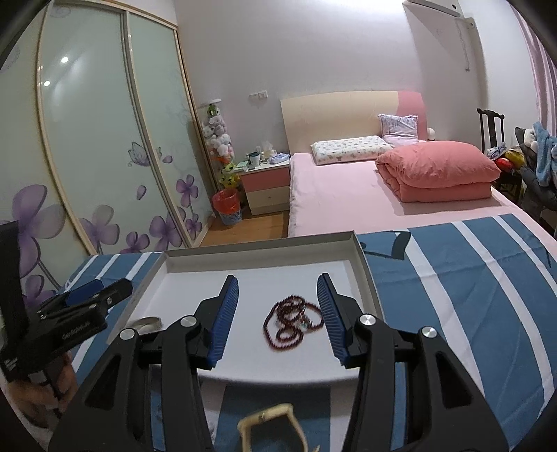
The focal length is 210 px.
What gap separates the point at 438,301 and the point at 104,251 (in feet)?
4.26

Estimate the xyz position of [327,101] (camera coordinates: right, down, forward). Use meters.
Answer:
(0.454, -1.166, 1.728)

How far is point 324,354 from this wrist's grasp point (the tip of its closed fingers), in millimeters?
117

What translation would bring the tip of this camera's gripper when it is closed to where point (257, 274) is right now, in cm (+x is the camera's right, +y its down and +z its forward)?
(-3.2, 3.5, 17.9)

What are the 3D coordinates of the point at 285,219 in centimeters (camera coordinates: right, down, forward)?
(6.7, -5.2, 190.5)

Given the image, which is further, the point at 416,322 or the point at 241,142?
the point at 241,142

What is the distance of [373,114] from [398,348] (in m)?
2.17

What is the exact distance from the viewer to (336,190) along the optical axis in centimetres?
122.1

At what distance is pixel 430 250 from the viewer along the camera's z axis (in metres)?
0.27

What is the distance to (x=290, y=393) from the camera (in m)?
0.15

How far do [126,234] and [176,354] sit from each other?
1316 mm

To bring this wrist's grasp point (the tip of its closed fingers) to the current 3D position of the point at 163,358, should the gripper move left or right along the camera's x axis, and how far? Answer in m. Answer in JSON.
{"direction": "left", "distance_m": 0.039}

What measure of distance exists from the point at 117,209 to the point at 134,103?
775 mm

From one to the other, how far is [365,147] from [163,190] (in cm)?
160.1

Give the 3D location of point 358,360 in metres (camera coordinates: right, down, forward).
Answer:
(0.029, 0.049, 0.062)

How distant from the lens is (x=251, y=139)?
6.647 ft

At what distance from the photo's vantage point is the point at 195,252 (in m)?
0.34

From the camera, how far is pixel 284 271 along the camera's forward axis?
0.30 metres

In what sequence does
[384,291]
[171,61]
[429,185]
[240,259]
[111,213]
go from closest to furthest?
1. [384,291]
2. [240,259]
3. [429,185]
4. [111,213]
5. [171,61]

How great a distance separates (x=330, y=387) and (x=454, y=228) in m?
0.34

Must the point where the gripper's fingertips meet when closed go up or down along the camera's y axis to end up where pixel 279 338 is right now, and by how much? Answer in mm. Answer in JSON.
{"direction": "down", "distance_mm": 85}

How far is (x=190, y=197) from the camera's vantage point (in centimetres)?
179.0

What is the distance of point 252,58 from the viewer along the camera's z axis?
5.228 ft

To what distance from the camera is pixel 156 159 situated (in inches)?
51.79

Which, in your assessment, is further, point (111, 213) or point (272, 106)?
point (272, 106)

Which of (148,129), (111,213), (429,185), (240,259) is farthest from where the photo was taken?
(148,129)

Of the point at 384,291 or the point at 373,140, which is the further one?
the point at 373,140
